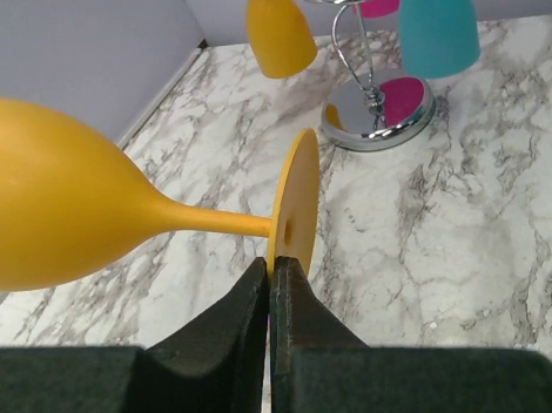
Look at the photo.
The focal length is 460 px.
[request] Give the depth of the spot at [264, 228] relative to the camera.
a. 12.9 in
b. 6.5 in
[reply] b
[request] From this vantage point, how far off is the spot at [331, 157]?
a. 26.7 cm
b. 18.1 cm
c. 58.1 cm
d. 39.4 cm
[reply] c
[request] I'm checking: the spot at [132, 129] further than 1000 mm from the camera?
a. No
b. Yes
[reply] a
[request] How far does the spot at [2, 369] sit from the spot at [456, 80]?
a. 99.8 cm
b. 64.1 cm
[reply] b
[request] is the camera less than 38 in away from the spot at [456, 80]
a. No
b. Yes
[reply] b
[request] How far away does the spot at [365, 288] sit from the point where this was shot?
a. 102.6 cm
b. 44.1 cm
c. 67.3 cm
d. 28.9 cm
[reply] b
